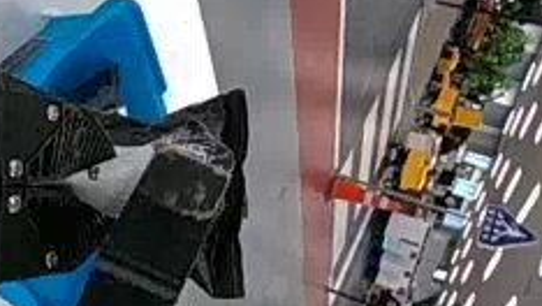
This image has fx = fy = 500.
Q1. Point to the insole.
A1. not in the image

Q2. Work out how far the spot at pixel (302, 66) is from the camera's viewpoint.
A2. 3.44 metres

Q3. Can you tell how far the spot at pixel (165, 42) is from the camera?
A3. 0.61 metres

